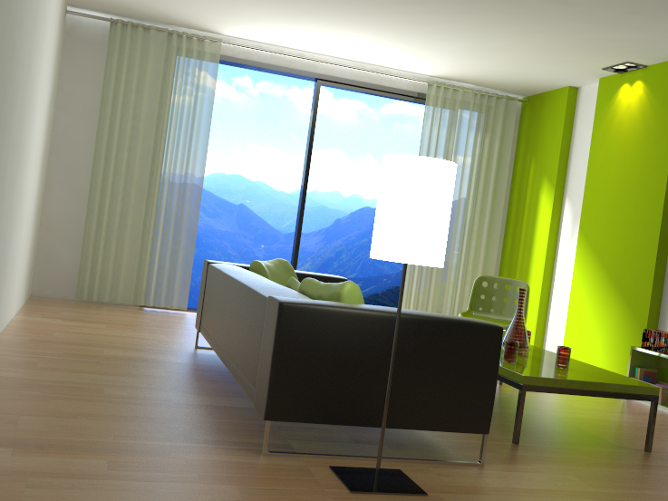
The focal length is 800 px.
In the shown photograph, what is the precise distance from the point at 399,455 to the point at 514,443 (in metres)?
0.79

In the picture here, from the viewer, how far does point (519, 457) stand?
3.76m

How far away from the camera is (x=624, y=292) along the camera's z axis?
6.54m

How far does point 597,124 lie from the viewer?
7.18 m

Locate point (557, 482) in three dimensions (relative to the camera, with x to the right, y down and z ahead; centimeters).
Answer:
(95, 98, 341)

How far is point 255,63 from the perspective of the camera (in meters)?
7.76

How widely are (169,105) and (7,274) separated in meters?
2.79

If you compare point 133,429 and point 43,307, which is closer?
point 133,429

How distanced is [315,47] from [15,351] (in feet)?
13.6

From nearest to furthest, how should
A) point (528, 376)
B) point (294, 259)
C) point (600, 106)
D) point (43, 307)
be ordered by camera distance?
1. point (528, 376)
2. point (43, 307)
3. point (600, 106)
4. point (294, 259)

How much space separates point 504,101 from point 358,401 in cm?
574

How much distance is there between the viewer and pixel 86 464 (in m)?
2.84

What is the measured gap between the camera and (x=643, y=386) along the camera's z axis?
4.19 meters

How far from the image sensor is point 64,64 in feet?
23.9

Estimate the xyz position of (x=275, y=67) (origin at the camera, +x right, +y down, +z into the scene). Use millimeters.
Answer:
(-564, -1783, 7818)

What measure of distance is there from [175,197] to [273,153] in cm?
676

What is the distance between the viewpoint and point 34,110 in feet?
18.3

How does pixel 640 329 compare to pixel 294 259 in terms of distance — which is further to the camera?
pixel 294 259

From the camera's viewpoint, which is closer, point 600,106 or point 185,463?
point 185,463

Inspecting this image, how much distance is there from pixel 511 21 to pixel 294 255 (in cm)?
324

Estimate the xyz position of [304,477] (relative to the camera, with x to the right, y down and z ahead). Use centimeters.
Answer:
(-11, 85, 301)

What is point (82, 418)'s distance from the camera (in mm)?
3437

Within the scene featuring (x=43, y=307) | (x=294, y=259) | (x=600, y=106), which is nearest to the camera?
(x=43, y=307)
